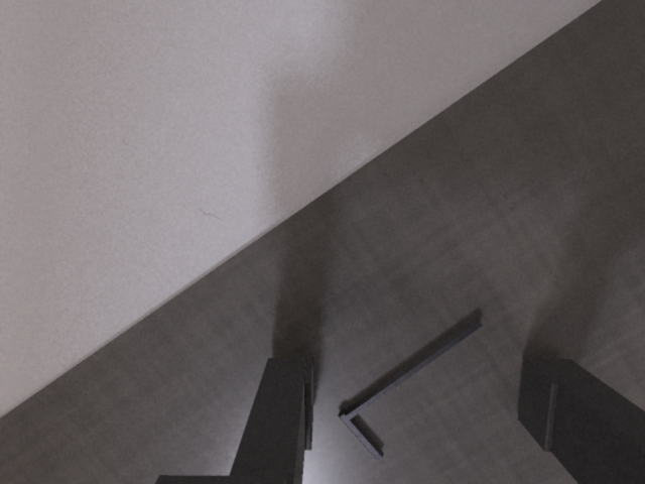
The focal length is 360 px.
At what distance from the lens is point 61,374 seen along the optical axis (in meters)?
0.133

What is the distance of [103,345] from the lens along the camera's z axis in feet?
0.428

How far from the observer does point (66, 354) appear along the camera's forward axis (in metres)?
0.131

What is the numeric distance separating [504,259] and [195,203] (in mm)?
105

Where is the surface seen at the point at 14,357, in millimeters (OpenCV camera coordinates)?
(-114, 43, 132)

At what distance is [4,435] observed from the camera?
0.448 ft

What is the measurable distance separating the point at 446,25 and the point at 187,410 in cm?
15.7

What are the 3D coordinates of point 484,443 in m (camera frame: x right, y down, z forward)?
(0.060, 0.074, 0.132)

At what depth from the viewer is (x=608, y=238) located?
4.62 inches

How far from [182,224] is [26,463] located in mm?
115

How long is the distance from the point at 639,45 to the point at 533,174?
0.153ft

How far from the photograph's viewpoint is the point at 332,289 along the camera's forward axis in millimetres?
123

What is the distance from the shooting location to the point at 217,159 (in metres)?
0.118

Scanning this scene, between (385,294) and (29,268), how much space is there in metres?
0.125

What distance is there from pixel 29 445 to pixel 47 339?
0.146 feet

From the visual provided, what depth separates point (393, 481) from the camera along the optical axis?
136mm

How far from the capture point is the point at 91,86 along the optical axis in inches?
4.51

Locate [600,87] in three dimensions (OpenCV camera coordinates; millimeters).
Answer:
(85, -47, 109)
